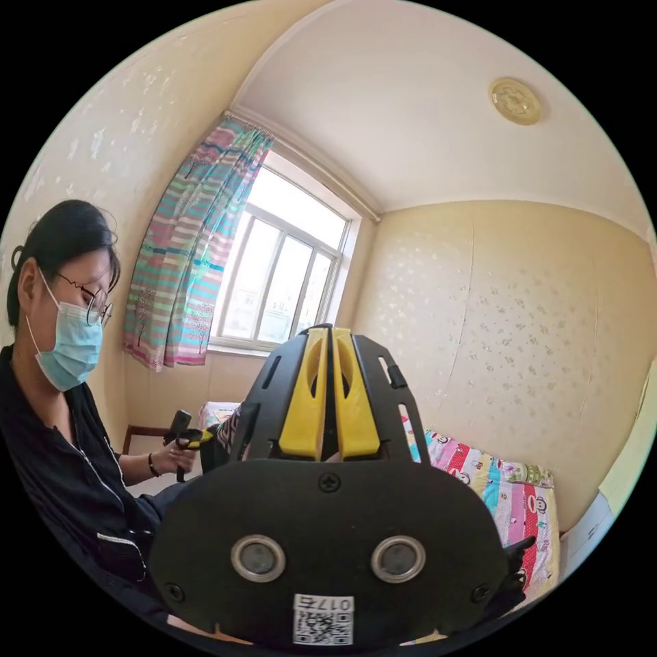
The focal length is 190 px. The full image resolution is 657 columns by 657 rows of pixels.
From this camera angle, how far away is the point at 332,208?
7.542ft

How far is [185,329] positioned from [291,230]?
1567mm

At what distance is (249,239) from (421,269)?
78.24 inches

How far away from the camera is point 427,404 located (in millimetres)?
1793

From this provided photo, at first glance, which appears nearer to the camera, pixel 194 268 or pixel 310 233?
pixel 194 268

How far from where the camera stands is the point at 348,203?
2137 millimetres

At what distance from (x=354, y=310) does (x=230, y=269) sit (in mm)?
1701

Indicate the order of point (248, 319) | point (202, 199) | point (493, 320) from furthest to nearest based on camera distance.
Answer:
point (248, 319) → point (493, 320) → point (202, 199)

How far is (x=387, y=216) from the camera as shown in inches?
98.25

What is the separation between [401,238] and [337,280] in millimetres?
1062

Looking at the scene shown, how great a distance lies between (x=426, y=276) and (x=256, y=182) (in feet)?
7.228

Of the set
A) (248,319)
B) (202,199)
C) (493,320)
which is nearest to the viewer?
(202,199)

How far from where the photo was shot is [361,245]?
2.533 m

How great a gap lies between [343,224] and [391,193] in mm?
818

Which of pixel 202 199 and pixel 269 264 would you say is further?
pixel 269 264

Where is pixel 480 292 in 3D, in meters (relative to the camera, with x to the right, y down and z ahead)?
(1.552, -0.433, 1.573)

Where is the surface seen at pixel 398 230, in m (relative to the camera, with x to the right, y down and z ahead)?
(0.971, -1.455, 2.340)

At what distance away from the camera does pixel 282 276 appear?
7.034 feet

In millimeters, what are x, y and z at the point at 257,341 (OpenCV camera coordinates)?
(-806, 77, 2078)

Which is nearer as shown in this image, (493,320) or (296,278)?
(493,320)

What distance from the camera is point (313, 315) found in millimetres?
2593

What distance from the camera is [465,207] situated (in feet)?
5.480

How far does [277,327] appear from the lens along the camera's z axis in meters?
2.253
